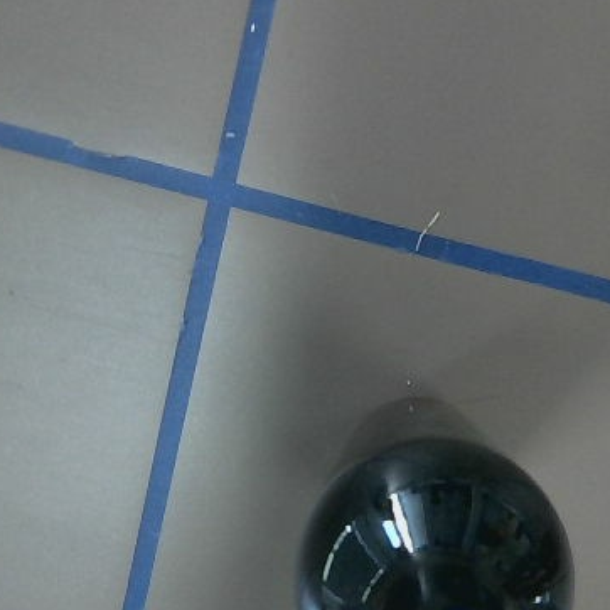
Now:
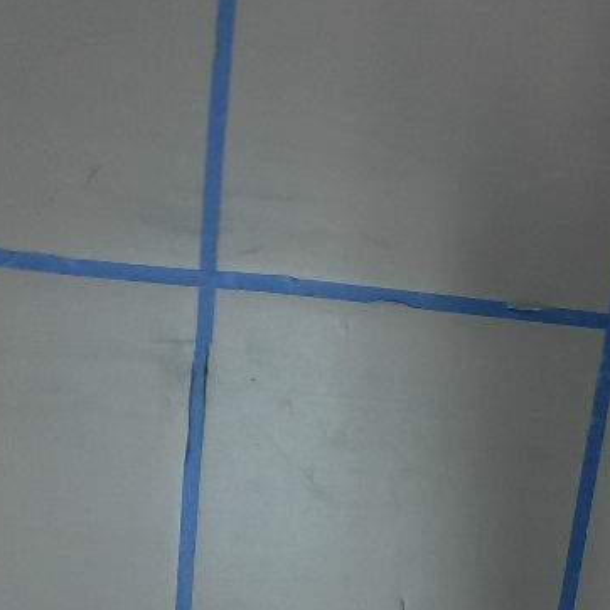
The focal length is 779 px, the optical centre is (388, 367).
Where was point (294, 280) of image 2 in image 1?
out of view
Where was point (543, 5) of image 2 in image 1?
out of view
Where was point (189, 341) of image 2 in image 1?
out of view
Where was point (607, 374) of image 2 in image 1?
[207, 264]
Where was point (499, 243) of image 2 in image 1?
[61, 52]
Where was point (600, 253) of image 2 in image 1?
[204, 89]
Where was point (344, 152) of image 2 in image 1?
out of view
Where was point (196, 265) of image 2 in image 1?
out of view
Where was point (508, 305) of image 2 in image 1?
[70, 145]
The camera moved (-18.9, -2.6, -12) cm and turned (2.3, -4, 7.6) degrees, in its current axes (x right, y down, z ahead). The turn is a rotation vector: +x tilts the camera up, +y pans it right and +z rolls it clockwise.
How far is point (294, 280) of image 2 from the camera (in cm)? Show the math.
Match in image 1: out of view, so can't triangulate
Depth ≈ 45.5 cm
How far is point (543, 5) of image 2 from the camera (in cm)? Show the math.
Match in image 1: out of view, so can't triangulate
Depth ≈ 42.5 cm
